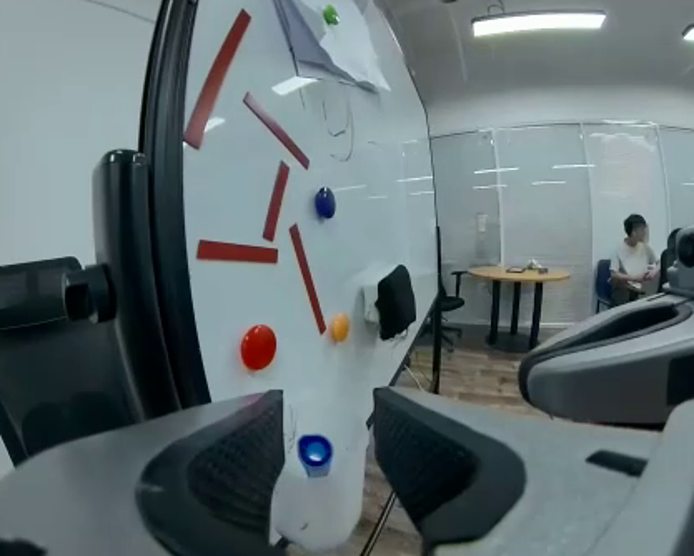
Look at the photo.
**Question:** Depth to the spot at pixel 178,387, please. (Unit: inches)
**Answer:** 4.2 inches or so.

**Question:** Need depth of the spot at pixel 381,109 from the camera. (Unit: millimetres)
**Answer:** Roughly 413 millimetres from the viewpoint.

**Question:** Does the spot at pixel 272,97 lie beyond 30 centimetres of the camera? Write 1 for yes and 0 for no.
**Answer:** 0

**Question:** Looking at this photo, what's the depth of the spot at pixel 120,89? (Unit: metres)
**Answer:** Roughly 0.075 metres.

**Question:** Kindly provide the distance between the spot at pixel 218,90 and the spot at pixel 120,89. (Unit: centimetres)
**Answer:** Roughly 5.9 centimetres in a straight line.

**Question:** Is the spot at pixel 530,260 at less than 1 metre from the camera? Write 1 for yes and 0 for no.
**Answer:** 0

